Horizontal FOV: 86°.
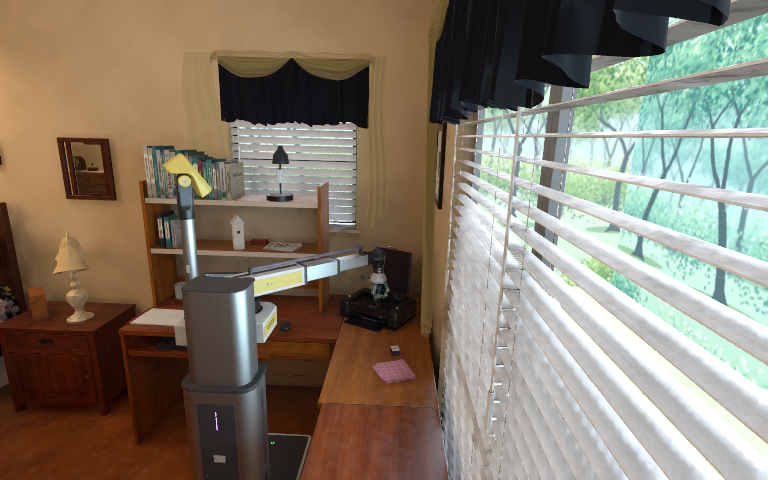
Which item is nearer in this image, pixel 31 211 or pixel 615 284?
pixel 31 211

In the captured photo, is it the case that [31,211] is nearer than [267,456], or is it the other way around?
[267,456]

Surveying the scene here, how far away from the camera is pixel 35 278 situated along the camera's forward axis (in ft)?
9.781

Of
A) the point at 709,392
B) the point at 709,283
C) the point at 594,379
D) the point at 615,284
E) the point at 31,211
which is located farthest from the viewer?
the point at 615,284

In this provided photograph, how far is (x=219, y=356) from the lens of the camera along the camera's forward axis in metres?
1.544

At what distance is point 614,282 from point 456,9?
515.3 centimetres

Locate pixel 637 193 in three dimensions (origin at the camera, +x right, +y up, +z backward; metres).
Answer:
(3.001, 0.550, -4.889)

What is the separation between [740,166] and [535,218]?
3.822 m

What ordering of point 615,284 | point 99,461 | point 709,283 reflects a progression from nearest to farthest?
point 99,461, point 709,283, point 615,284

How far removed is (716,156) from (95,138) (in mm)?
4959

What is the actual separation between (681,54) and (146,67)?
4.861 metres

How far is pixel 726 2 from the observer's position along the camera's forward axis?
0.748ft

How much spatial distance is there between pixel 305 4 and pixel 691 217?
393.3cm

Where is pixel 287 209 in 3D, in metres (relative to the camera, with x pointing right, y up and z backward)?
(-0.630, 0.199, -2.698)

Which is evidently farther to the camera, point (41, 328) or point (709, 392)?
point (41, 328)

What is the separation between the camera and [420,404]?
5.639ft

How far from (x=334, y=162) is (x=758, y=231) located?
3.332 meters

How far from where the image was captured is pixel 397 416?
64.62 inches

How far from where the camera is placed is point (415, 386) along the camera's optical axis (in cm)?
184.2

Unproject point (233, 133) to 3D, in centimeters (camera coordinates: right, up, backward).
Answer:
(-98.8, 69.9, -271.1)

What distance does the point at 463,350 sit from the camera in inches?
58.59

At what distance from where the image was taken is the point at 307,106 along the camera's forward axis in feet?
8.378

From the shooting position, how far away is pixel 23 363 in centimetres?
265.5
